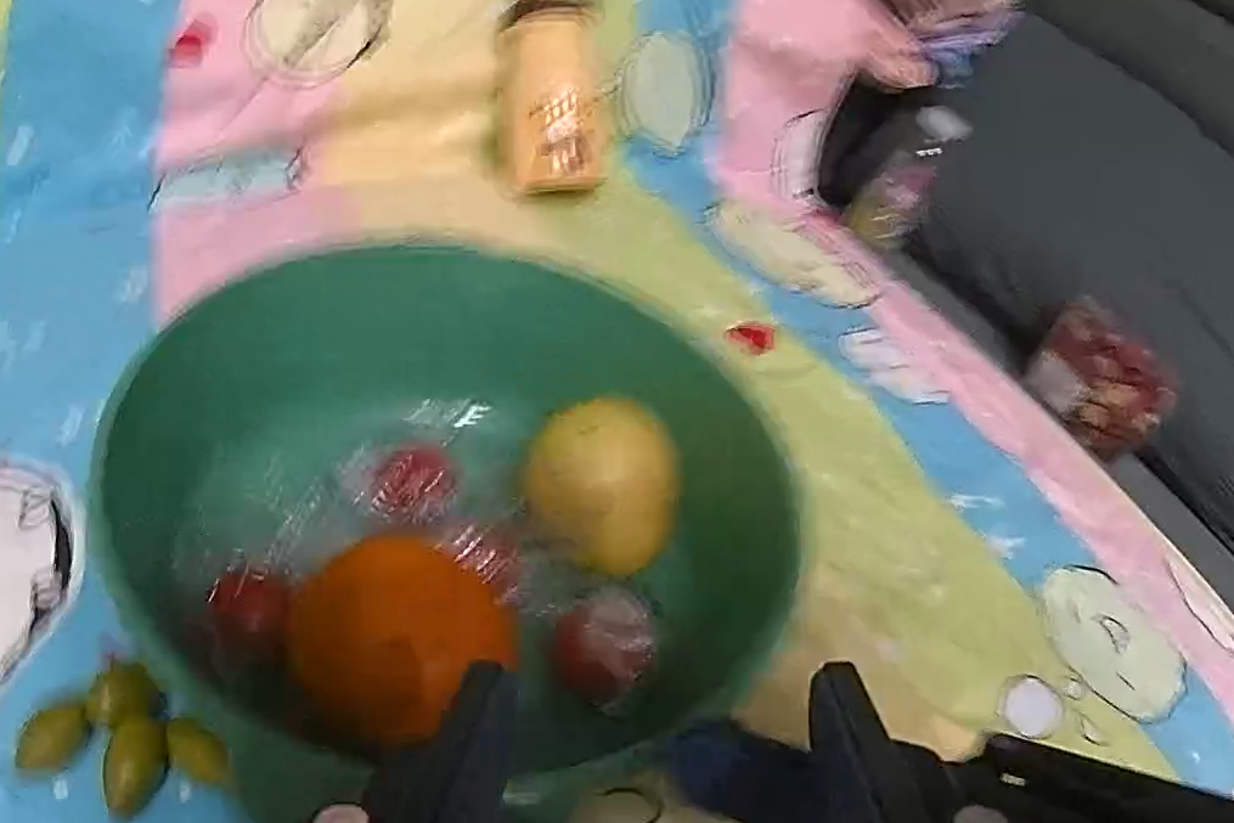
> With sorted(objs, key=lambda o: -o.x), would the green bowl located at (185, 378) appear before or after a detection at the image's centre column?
After
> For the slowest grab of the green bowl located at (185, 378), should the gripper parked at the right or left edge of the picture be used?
Right
